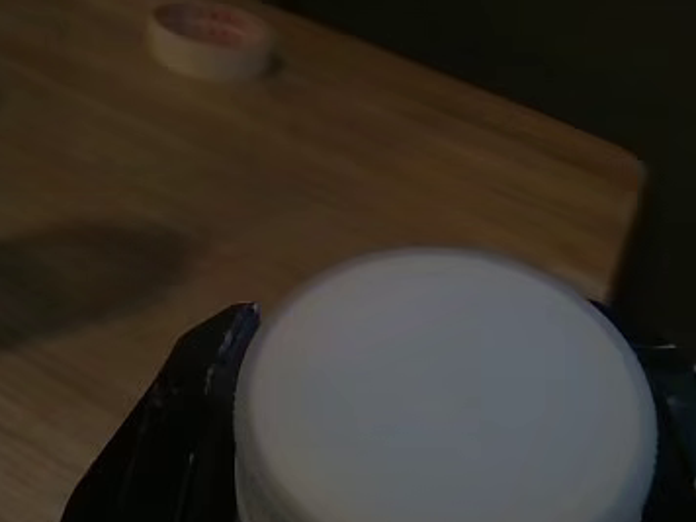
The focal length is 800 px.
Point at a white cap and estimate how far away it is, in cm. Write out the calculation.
Pixel: (444, 419)
Endpoints: (237, 454), (653, 454)
Size in pixels = 653 - 237 = 416 px
Actual size: about 3.4 cm
Distance from the camera = focal length * actual size / size in pixels = 800 * 3.4 / 416 = 6.5 cm
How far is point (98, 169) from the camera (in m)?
0.371
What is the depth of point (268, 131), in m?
0.450
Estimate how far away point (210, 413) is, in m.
0.076
